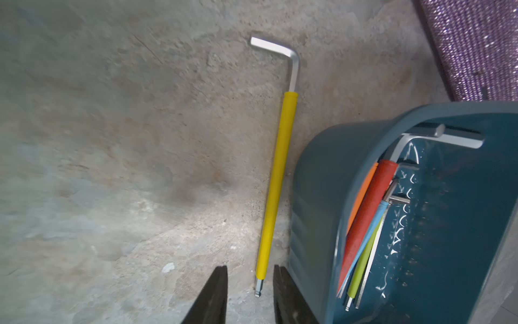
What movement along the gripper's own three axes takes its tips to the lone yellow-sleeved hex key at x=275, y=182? 15 mm right, 19 mm up, 49 mm forward
